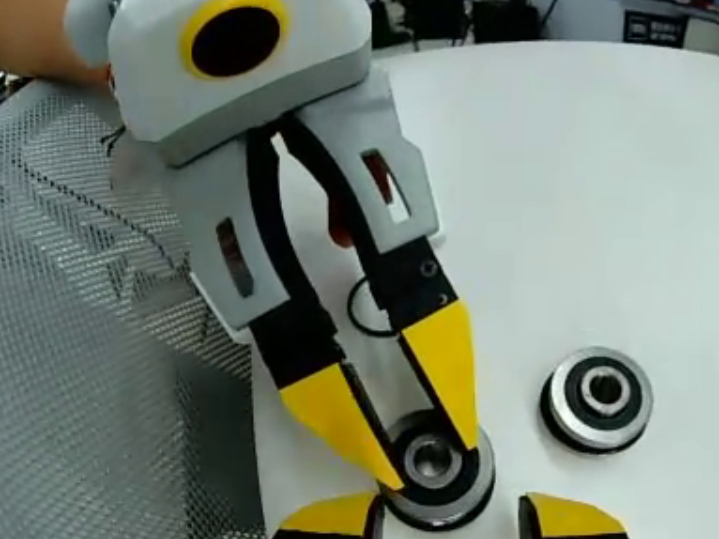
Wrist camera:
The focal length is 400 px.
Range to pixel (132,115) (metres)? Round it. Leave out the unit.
0.09

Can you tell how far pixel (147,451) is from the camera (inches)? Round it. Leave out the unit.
6

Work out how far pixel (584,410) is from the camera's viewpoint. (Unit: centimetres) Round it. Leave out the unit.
12

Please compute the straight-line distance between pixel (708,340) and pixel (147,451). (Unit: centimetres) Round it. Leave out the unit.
27

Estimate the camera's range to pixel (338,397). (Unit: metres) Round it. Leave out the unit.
0.12

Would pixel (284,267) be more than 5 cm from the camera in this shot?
Yep

